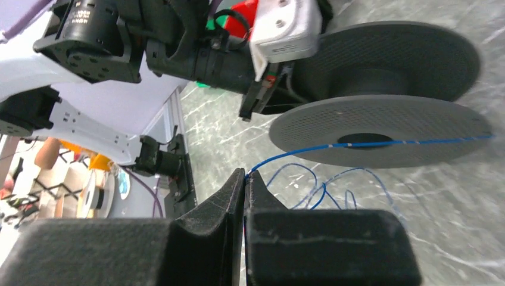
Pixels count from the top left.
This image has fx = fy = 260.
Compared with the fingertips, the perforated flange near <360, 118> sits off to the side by 0.090 m to the right.
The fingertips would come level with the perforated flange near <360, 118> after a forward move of 0.069 m.
